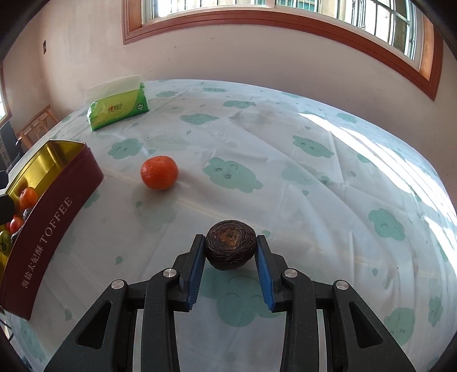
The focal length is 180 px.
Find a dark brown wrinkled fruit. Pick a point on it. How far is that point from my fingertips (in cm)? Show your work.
Where the fingertips would meet: at (230, 242), depth ≈ 12.9 cm
Dark brown wrinkled fruit: at (230, 240), depth ≈ 10.9 cm
Ahead = object depth - fingertip depth = 10.9 - 12.9 = -2.0 cm
Right of the fingertips ≈ 0.0 cm
Down from the fingertips ≈ -0.7 cm
Distance = √(ahead² + right² + down²) = √((-2.0)² + 0.0² + (-0.7)²) = 2.1 cm
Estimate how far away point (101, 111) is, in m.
0.253
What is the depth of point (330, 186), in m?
0.180
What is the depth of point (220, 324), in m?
0.095
